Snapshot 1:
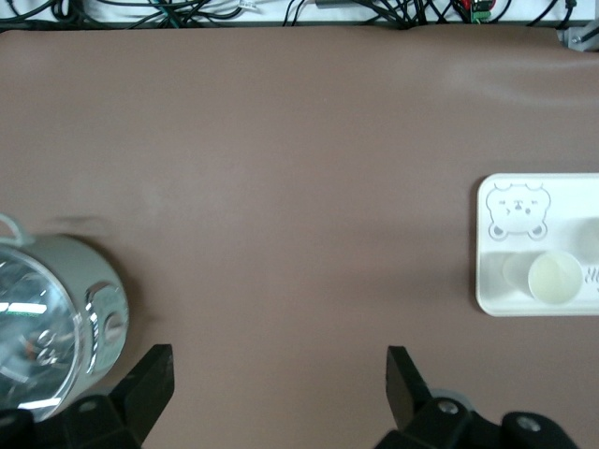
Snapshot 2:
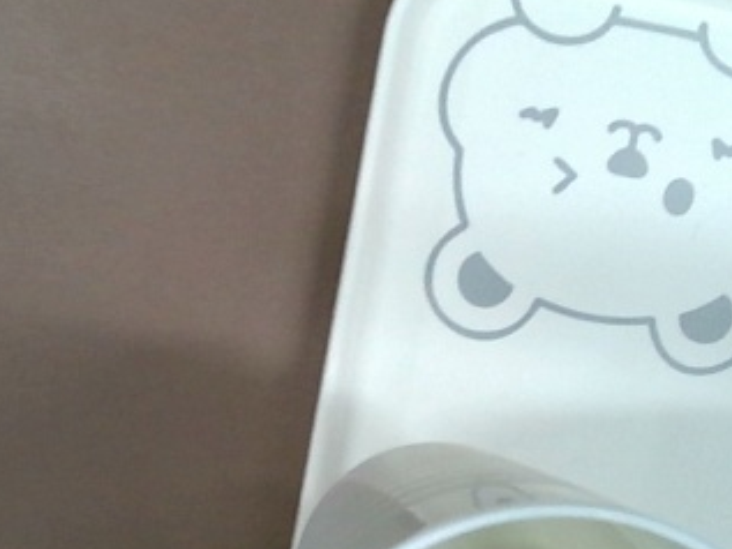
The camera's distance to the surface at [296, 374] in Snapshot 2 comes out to 24.1 cm.
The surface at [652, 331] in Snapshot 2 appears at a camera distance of 24.5 cm.
